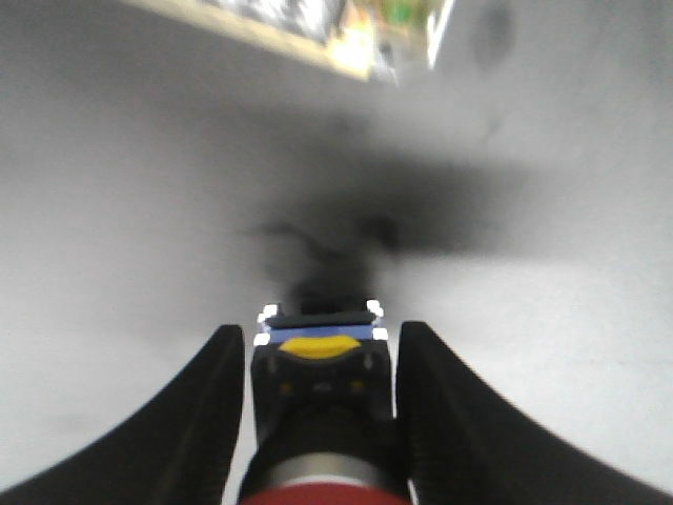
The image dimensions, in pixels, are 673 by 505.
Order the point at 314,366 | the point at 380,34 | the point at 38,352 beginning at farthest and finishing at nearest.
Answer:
the point at 38,352 → the point at 380,34 → the point at 314,366

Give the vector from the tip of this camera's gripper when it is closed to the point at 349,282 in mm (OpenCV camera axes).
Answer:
(8, -14, 35)

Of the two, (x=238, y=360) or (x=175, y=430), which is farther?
(x=238, y=360)

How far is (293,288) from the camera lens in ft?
0.511

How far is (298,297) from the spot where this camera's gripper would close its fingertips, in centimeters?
3.8

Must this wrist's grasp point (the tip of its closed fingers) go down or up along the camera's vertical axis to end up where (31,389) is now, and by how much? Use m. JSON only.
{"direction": "down", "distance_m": 0.019}

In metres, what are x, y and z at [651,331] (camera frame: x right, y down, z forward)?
(0.099, 0.031, 0.158)

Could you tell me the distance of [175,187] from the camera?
0.491ft

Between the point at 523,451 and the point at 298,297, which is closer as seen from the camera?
the point at 523,451

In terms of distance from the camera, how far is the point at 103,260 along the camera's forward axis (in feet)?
0.506

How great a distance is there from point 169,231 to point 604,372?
138 mm

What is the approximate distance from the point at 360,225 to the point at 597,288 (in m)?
0.073

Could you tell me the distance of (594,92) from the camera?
0.475 feet

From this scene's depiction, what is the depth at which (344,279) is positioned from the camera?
0.509 feet

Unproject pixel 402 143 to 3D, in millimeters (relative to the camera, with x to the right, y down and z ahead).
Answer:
(22, -25, 147)

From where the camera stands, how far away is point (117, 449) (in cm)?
7.0

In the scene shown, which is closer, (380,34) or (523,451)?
(523,451)

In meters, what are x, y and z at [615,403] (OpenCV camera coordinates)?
(0.091, 0.054, 0.163)

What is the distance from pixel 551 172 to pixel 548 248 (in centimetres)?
2.3

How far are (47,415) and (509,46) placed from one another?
0.575 feet

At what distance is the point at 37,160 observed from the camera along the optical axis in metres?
0.148

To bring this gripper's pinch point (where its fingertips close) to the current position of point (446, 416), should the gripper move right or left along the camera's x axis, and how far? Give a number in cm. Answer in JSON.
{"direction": "right", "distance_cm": 2.0}

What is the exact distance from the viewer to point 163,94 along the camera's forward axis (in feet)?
0.473

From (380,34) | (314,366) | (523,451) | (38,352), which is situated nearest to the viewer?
(523,451)

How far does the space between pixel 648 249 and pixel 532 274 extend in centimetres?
3.4

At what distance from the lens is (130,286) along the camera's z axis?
0.511 ft

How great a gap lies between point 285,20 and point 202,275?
2.98 inches
